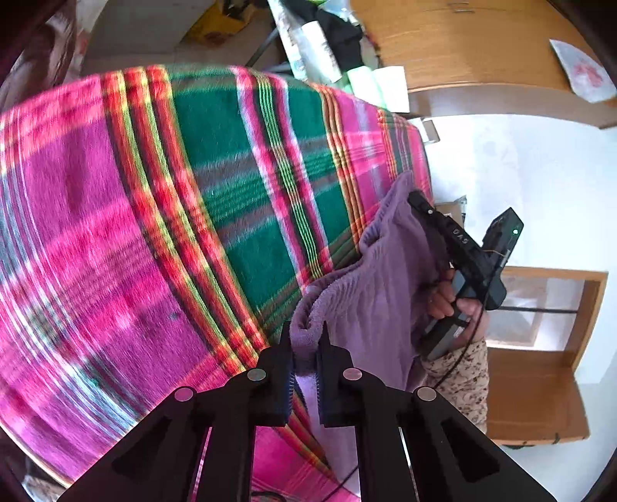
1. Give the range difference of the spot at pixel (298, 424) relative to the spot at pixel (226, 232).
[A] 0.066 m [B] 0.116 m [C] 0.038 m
C
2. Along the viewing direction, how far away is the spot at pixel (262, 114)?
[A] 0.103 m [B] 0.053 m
A
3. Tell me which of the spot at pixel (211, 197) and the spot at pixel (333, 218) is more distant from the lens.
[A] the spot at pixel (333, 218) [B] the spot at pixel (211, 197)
A
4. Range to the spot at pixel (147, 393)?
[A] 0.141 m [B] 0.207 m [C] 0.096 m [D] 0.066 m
D
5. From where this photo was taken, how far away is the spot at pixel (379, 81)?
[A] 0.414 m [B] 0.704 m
A
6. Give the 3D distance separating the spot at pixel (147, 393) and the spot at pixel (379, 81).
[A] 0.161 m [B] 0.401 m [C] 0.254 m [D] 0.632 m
D
